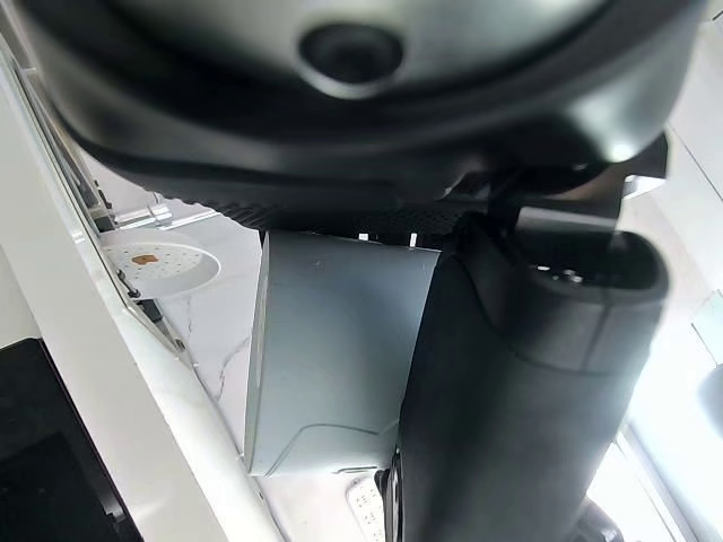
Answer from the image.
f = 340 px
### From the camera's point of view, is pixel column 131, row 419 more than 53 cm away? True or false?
false

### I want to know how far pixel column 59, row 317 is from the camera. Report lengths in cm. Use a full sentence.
In camera coordinates, pixel column 59, row 317 has a depth of 21.2 cm.

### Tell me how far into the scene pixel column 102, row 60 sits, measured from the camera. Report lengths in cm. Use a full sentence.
Pixel column 102, row 60 is at a depth of 4.3 cm.

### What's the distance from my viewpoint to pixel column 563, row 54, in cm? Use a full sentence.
The distance from the camera to pixel column 563, row 54 is 4.4 cm.

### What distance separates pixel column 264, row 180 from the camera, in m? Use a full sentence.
Relative to the camera, pixel column 264, row 180 sits at a depth of 0.058 m.

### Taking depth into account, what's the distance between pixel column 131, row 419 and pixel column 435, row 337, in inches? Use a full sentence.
A straight line from pixel column 131, row 419 to pixel column 435, row 337 would be 8.8 in long.

